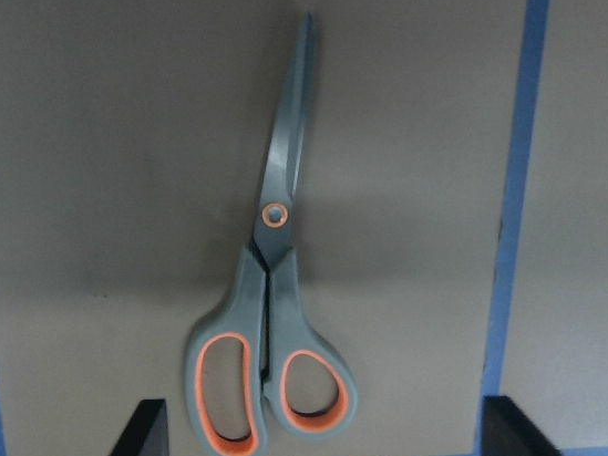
Relative to the handle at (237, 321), is the gripper on the right or the left in this photo? Format: JSON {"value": "right"}
If only the scissors can move, must it move right to line up with the gripper? Format: JSON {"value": true}
